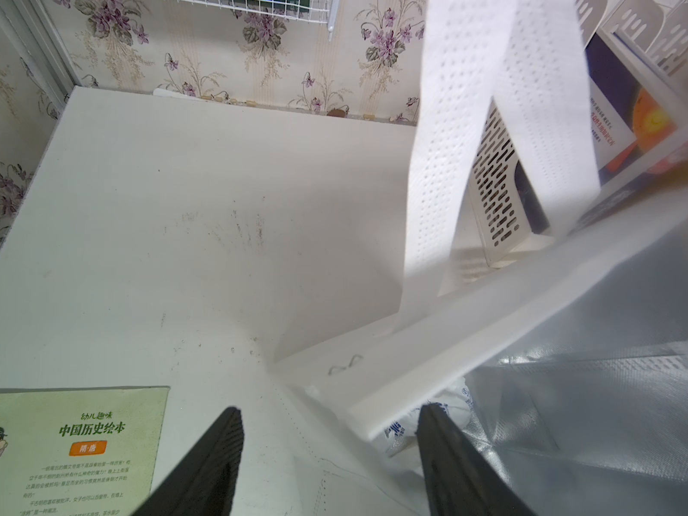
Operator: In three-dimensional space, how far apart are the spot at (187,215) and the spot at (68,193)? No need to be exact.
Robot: about 15 centimetres
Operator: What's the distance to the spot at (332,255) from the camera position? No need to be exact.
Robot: about 42 centimetres
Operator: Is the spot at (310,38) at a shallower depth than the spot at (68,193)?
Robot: nope
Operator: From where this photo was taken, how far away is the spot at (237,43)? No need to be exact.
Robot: about 47 centimetres
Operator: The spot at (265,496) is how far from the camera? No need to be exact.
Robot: about 28 centimetres
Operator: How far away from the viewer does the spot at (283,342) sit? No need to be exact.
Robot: about 35 centimetres
